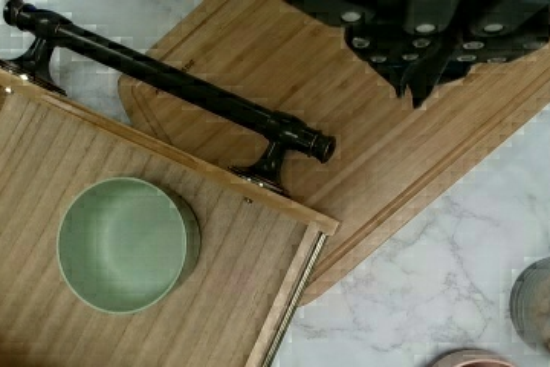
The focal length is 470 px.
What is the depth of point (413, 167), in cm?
45.4
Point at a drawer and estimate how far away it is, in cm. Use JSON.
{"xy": [239, 268], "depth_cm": 44.1}
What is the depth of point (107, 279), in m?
0.433
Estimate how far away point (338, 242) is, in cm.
45.1
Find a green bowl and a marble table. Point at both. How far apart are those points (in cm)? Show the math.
Green bowl: pixel (124, 245), depth ≈ 44.4 cm
Marble table: pixel (482, 253), depth ≈ 45.4 cm
Difference across the image ≈ 34.0 cm
Depth difference = 45.4 − 44.4 = 1.0 cm
Straight-line distance = √(difference across the image² + depth difference²) = √(34.0² + 1.0²) = 34.0 cm
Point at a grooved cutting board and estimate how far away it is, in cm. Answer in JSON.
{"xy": [384, 153], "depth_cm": 45.6}
